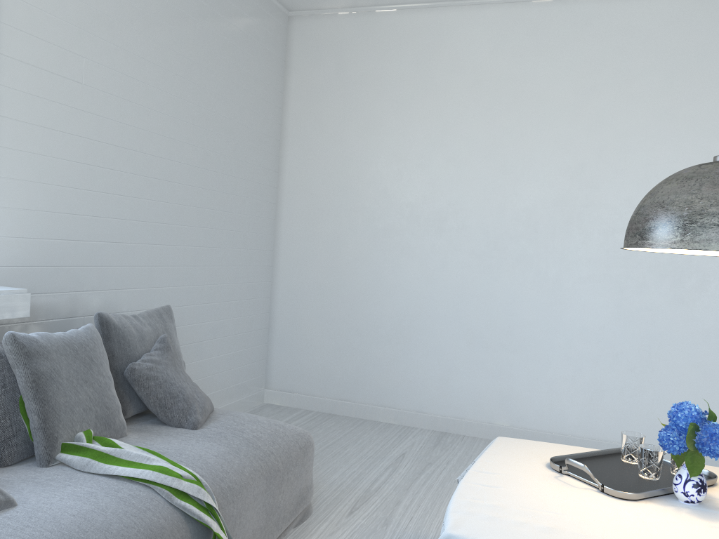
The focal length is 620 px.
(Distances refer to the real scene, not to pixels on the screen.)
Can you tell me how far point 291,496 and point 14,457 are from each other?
134 cm

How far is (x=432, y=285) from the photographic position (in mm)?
5419

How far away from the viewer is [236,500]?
2763 mm

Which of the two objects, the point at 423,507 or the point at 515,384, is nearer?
the point at 423,507

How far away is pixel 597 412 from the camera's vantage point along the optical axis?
5.01 metres

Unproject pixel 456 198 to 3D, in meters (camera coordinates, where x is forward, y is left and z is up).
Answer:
(5.33, -0.83, 0.71)

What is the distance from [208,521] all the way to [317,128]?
4.06 m

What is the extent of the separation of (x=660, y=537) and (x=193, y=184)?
3776mm

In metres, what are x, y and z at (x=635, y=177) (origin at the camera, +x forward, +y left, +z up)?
(4.87, -2.16, 0.81)

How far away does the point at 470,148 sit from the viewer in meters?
5.29

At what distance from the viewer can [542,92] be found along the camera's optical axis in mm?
5086

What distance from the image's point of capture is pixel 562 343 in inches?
200

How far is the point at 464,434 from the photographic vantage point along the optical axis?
5.33m

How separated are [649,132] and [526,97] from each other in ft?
3.27

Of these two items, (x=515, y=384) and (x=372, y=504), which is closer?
(x=372, y=504)

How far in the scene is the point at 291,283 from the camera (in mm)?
5860

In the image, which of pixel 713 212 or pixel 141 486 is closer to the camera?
pixel 713 212

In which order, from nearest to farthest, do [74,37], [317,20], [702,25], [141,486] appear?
[141,486], [74,37], [702,25], [317,20]

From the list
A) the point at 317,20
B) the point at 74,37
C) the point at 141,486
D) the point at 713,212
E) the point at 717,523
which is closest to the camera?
the point at 713,212

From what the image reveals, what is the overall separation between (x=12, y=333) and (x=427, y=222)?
354 cm

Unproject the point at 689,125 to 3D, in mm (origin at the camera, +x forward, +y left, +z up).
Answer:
(4744, -2512, 1180)

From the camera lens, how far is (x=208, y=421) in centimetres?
335

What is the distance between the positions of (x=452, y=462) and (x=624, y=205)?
240 cm
